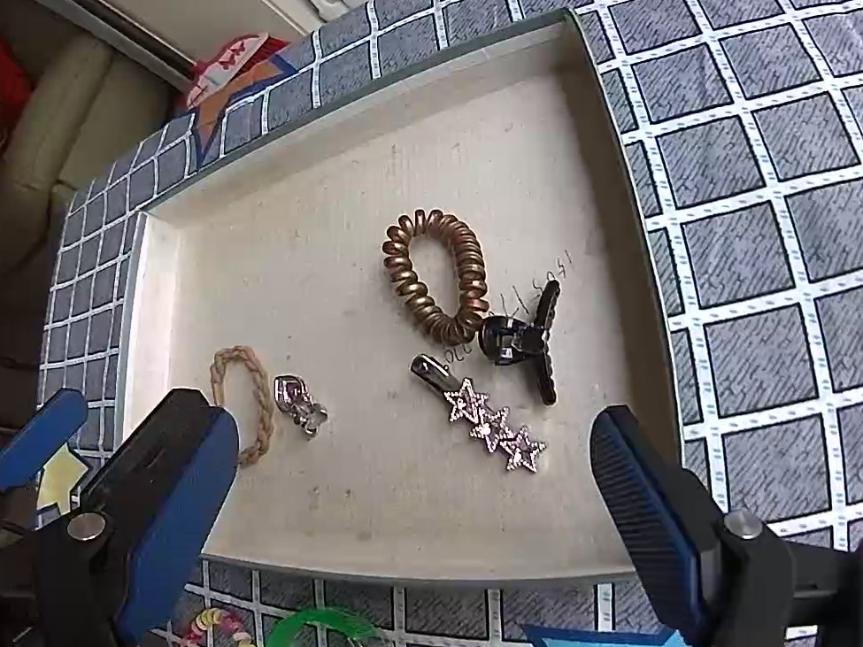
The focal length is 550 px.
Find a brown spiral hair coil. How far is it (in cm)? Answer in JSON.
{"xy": [449, 329], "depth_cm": 20.7}
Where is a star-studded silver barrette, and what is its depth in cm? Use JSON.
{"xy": [468, 404], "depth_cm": 19.8}
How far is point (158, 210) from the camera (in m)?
0.330
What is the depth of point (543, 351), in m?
0.183
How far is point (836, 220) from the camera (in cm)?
15.2
